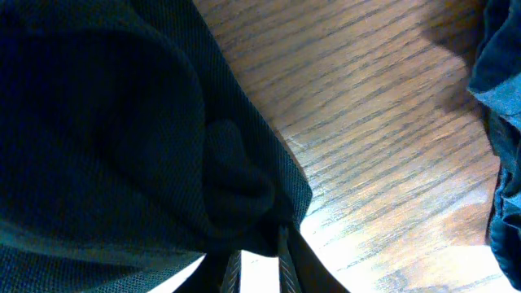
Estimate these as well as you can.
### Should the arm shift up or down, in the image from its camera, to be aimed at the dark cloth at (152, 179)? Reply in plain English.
That's a move up.

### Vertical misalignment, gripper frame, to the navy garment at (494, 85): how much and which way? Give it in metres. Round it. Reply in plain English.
0.06 metres up in the wrist view.

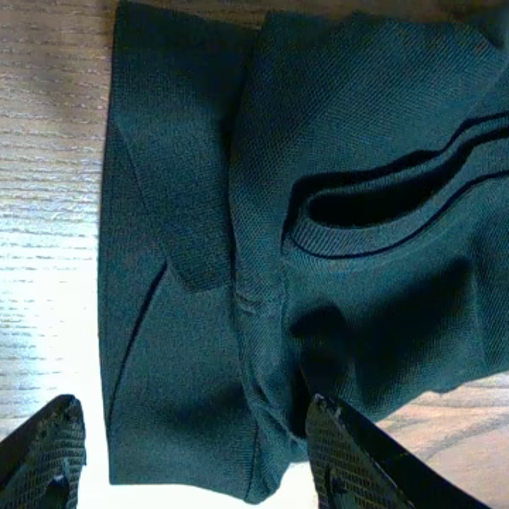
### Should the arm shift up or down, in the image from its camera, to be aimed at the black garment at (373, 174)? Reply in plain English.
That's a move up.

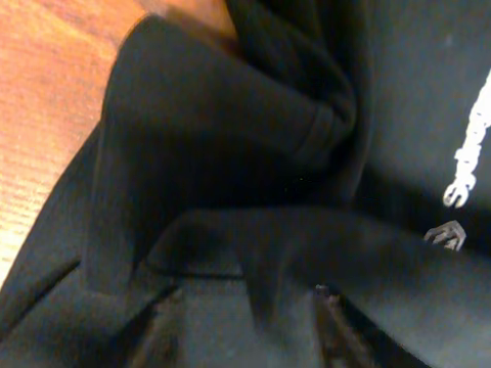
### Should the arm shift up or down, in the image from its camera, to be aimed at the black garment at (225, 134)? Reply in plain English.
That's a move up.

